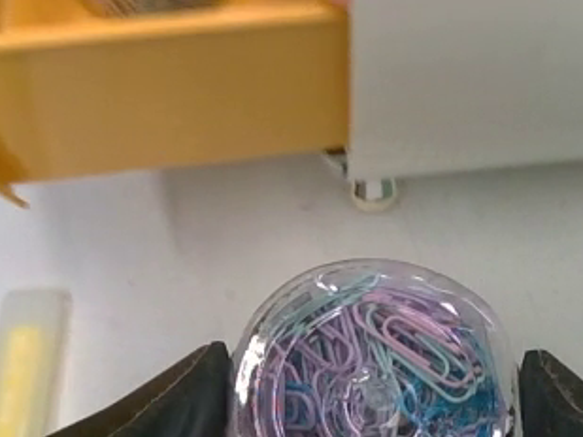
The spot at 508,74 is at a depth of 194 mm.
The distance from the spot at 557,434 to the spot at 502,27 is 107 mm.
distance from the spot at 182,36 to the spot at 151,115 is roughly 34 mm
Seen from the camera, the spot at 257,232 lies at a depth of 341 mm.
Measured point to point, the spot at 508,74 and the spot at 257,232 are 170 mm apart.
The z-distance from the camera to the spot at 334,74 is 199 mm.
